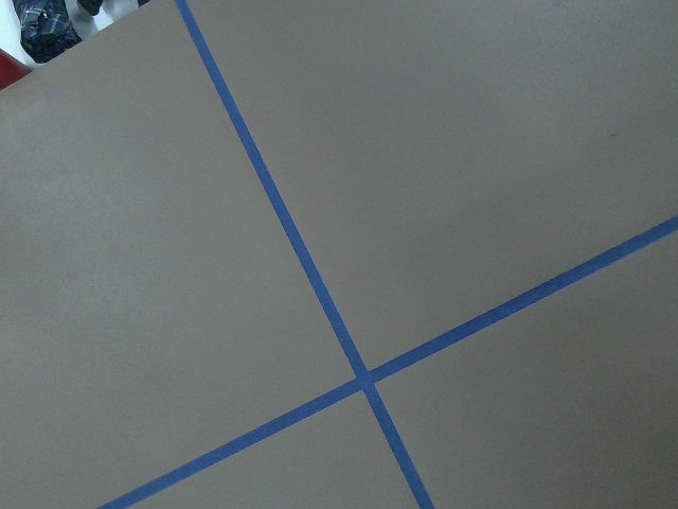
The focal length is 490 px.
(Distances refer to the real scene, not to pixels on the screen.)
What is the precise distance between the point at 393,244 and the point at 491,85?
0.153 m

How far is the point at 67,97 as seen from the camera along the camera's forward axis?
0.464 metres

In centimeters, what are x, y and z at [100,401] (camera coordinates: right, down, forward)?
(-20.3, 12.2, 41.8)

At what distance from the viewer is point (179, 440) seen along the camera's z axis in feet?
1.322

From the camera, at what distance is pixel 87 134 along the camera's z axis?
455mm

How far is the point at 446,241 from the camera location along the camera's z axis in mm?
391

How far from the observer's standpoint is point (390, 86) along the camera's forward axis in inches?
16.37

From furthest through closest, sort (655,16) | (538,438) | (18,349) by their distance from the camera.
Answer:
(18,349) → (655,16) → (538,438)

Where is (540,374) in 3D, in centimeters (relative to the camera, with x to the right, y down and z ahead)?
(15.0, 8.8, 36.7)

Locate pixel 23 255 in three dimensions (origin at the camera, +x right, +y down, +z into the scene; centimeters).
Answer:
(-28.8, -0.2, 44.8)

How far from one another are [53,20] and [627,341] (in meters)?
0.648

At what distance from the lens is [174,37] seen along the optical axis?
454 mm

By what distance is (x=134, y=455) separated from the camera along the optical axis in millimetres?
407

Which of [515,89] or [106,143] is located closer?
[515,89]

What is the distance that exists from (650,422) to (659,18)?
12.28 inches

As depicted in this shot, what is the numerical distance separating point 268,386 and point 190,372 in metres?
0.068

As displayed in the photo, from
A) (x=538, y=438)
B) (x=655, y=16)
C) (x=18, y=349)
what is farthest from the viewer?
(x=18, y=349)

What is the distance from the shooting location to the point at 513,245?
1.255 ft

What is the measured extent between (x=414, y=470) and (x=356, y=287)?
0.476 feet

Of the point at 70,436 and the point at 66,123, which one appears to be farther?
the point at 66,123

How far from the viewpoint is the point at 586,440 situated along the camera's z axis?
35.7 cm

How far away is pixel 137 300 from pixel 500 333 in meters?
0.302
